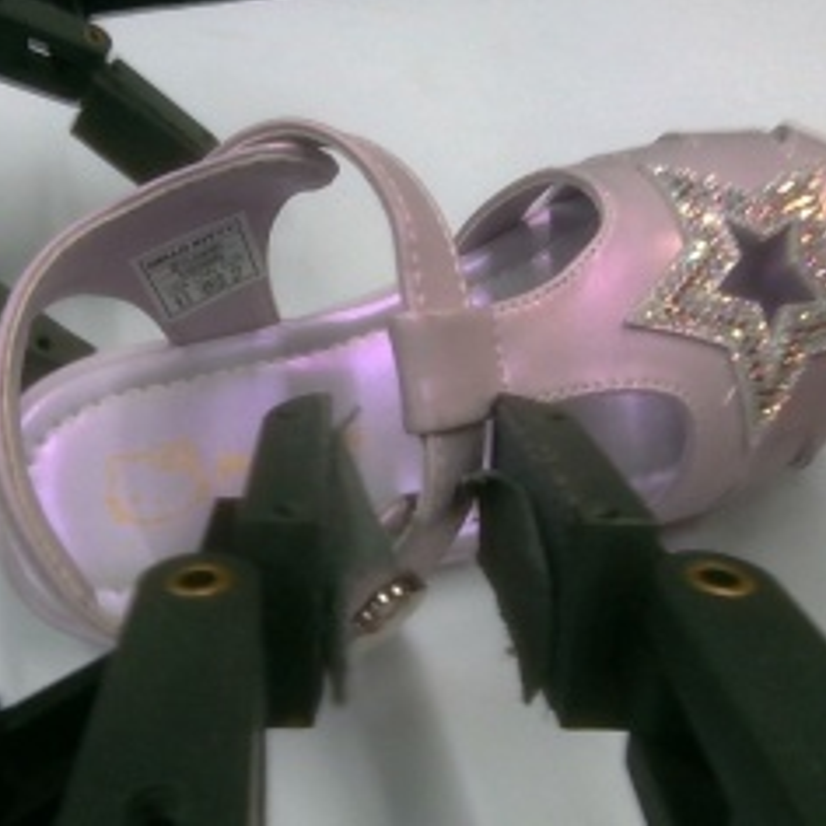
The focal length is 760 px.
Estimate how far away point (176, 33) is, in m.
0.330
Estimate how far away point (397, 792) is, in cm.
12.5
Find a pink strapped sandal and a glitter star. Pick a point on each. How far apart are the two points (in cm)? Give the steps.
Pink strapped sandal: pixel (659, 292), depth ≈ 13.2 cm
Glitter star: pixel (754, 295), depth ≈ 13.2 cm
Gap in the image plane ≈ 1.6 cm
Depth gap = 13.2 − 13.2 = 0.0 cm
Total distance = √(gap in the image plane² + depth gap²) = √(1.6² + 0.0²) = 1.6 cm
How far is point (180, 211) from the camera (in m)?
0.115
